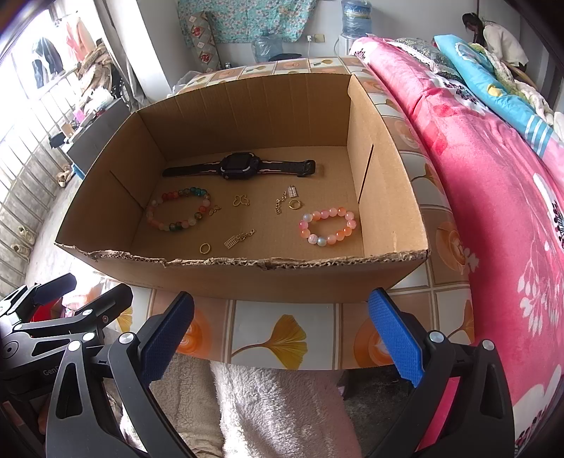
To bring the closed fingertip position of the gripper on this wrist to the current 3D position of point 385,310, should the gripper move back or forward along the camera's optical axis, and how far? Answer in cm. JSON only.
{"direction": "back", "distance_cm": 4.4}

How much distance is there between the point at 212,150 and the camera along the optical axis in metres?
0.304

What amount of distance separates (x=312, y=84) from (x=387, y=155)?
0.475ft

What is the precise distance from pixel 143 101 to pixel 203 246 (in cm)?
197.0

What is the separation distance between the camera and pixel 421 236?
0.089 metres

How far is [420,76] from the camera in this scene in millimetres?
336

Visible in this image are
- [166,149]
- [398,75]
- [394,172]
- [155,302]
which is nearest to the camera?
[394,172]

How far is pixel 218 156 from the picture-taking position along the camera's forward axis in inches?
11.91

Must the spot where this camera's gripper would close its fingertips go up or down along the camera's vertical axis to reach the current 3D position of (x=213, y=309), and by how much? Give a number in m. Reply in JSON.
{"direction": "down", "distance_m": 0.039}

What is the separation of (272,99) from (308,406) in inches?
13.93

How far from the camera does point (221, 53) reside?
148.1 centimetres

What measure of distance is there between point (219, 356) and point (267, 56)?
2060mm

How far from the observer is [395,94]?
1.295 feet

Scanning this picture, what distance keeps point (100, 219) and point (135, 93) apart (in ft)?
6.291

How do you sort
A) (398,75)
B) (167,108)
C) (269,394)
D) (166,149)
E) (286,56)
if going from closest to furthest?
(269,394), (167,108), (166,149), (398,75), (286,56)

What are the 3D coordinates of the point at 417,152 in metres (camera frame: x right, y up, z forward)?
(0.204, 0.119, 0.258)

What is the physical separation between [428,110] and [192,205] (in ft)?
1.472

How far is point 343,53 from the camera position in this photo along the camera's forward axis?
53.24 inches

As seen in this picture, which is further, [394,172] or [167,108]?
[167,108]

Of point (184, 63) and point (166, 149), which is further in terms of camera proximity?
point (184, 63)

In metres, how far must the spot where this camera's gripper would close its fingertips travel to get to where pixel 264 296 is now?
0.041

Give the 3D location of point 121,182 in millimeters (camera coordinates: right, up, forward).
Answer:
(-205, 66, 222)

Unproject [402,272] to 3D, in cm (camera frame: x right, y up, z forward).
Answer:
(6.5, -2.1, 10.1)

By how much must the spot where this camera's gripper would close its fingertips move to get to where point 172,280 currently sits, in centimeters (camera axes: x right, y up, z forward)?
(-8.0, 0.1, 1.5)

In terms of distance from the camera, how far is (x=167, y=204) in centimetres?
27.0

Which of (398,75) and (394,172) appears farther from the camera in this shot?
(398,75)

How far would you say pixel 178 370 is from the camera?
20.3cm
